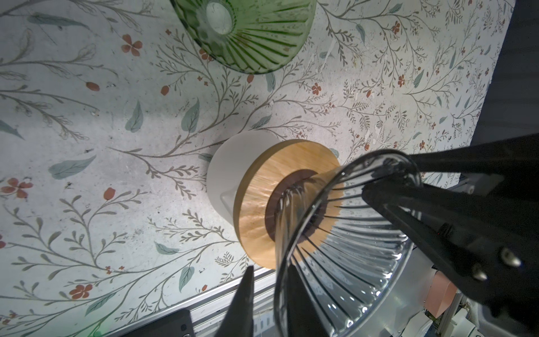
Where is the wooden collar @ column 262, row 204 left-right relative to the gripper fingers, and how far?
-> Left 0.003 metres.
wrist camera vertical offset from the gripper's centerline to the wooden collar @ column 262, row 204
-> Up 0.007 metres.
What's the forward offset of the wooden collar @ column 262, row 204 from the fingertips along the tool axis?
(1) 0.029 metres
(2) 0.047 metres
-> 2
